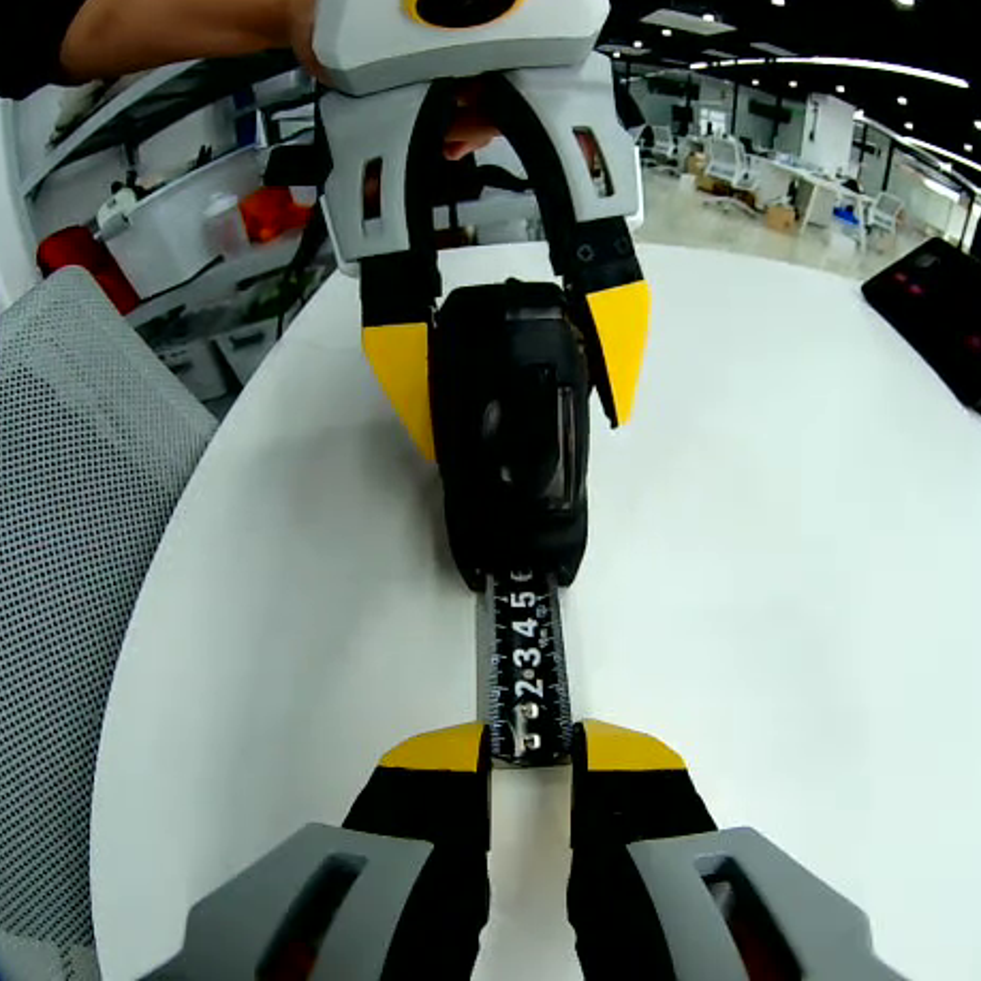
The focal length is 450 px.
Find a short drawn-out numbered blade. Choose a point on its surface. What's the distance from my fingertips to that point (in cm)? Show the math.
Where the fingertips would meet: at (546, 706), depth ≈ 12.5 cm
Short drawn-out numbered blade: at (524, 697), depth ≈ 12.1 cm
Forward = object depth − fingertip depth = 12.1 − 12.5 = -0.4 cm
Right of the fingertips ≈ -0.6 cm
Down from the fingertips ≈ -0.5 cm
Distance = √(forward² + right² + down²) = √((-0.4)² + (-0.6)² + (-0.5)²) = 0.9 cm
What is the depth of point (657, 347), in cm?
26.1
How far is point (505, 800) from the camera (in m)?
0.11
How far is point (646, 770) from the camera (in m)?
0.08
